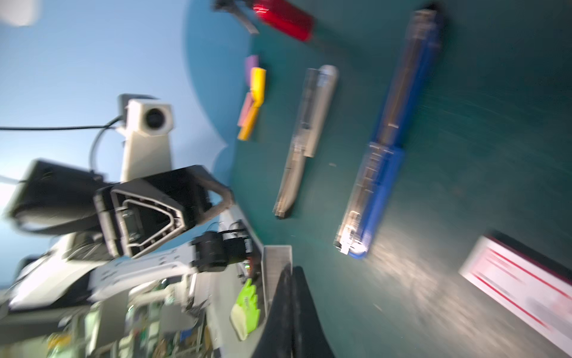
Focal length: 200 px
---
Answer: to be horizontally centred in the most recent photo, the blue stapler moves left.
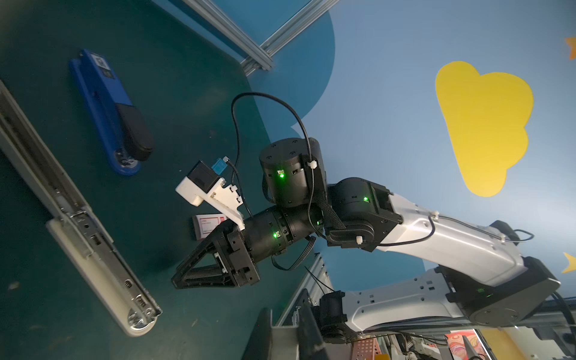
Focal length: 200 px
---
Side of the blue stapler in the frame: left.
